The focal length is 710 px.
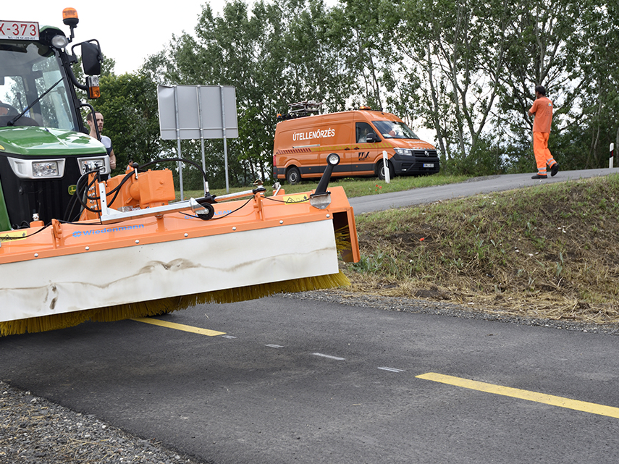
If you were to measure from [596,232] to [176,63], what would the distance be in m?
49.0

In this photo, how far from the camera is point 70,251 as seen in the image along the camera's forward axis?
174 inches

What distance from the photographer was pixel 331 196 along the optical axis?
5.06 m

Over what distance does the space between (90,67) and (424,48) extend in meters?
28.6

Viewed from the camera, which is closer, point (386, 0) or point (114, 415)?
point (114, 415)

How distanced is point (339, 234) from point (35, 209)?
2.50 meters

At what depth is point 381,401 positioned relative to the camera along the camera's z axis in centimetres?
405

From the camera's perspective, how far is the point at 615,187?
418 inches

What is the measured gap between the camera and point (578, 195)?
409 inches

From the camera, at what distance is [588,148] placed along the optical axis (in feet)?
99.5

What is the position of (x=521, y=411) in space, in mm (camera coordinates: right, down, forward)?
(1125, 954, 3834)

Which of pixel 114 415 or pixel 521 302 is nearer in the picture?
pixel 114 415

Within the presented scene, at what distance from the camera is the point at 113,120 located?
5395 centimetres

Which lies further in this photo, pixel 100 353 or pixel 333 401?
pixel 100 353

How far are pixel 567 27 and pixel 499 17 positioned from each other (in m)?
2.76

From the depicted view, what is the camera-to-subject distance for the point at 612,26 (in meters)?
28.9

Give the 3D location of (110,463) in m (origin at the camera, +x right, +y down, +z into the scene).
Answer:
(-0.92, 1.07, 3.23)

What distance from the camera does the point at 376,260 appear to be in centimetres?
900

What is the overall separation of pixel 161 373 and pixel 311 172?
22.4 m

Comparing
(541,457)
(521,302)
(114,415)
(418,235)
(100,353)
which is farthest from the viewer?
(418,235)

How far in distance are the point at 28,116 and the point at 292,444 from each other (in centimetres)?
428

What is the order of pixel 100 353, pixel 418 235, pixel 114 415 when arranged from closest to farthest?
pixel 114 415, pixel 100 353, pixel 418 235

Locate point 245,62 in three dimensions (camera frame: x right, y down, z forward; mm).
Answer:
(-4534, -11908, 49672)
